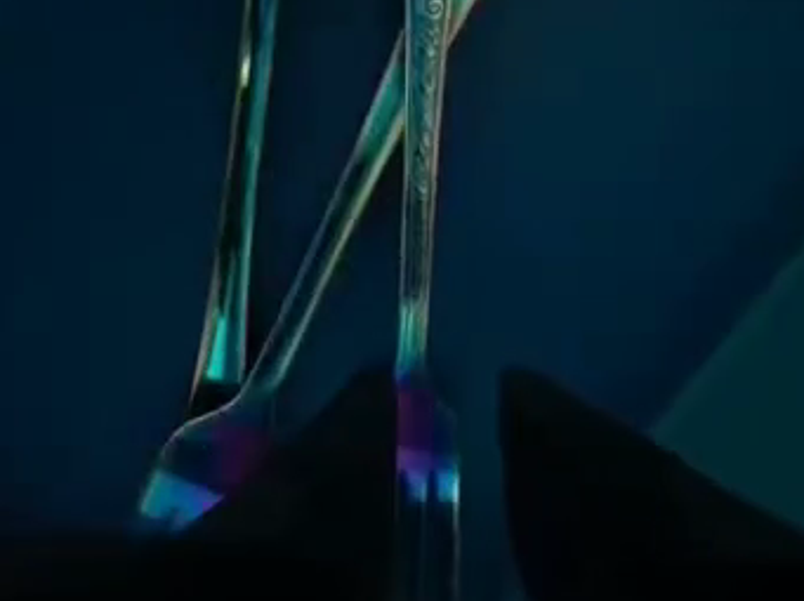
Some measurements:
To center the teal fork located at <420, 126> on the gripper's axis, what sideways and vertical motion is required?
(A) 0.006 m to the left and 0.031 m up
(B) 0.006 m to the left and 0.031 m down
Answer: (A) 0.006 m to the left and 0.031 m up
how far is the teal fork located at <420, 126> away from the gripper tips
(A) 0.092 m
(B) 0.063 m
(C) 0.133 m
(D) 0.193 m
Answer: (B) 0.063 m
